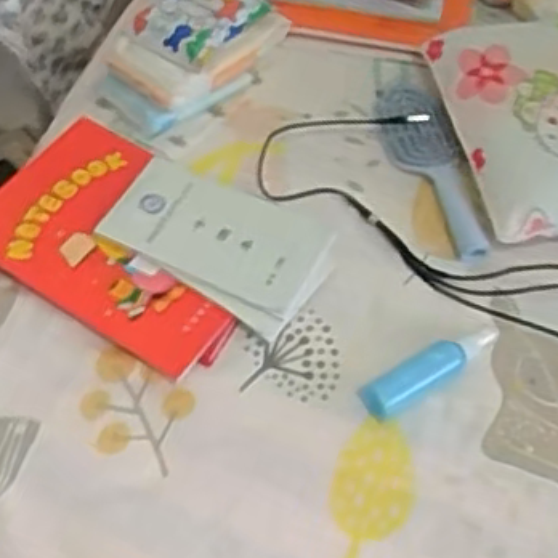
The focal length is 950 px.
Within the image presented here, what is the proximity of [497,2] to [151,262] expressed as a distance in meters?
0.578

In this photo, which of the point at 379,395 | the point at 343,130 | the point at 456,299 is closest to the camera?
the point at 379,395

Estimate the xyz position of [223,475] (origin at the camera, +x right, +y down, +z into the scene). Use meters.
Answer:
(-0.043, 0.148, 0.737)

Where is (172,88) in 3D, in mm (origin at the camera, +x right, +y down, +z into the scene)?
(-106, -188, 922)

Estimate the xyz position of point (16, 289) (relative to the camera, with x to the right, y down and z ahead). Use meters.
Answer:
(-0.228, 0.009, 0.819)

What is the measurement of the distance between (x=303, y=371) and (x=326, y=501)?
0.373 ft

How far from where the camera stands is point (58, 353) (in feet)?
2.596

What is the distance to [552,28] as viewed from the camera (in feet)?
3.282

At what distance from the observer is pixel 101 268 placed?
82.9 cm

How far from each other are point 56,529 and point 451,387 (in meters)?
0.326

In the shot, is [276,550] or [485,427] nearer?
[276,550]

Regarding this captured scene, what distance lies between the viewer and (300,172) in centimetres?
92.7

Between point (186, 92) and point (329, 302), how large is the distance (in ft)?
0.846

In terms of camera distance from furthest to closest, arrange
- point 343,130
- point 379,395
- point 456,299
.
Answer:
point 343,130 → point 456,299 → point 379,395

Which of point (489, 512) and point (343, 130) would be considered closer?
point (489, 512)

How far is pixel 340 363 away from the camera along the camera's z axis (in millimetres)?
804

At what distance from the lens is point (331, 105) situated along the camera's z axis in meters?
0.991

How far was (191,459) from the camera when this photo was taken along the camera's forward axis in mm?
744

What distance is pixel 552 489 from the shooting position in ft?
2.469

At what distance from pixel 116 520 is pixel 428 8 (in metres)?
0.654

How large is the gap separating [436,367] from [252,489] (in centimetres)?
18.0

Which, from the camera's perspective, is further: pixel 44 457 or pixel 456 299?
pixel 456 299

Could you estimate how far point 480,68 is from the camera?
0.946 meters
